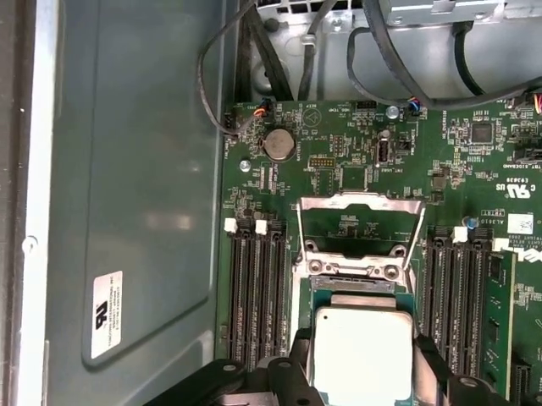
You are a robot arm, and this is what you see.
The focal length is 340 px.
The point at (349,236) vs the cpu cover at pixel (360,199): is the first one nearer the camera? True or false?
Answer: False
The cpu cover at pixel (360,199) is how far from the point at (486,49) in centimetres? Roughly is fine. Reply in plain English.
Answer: approx 15 centimeters
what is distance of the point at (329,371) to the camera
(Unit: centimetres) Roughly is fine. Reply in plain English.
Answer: The point at (329,371) sits about 14 centimeters away.
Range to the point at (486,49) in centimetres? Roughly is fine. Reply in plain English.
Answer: Around 21 centimeters.
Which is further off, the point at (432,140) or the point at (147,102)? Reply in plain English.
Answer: The point at (432,140), I'd say.
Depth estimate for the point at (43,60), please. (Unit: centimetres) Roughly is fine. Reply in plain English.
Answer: Depth: 9 centimeters.
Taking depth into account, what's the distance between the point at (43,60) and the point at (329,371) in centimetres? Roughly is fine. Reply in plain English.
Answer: That's roughly 14 centimeters.
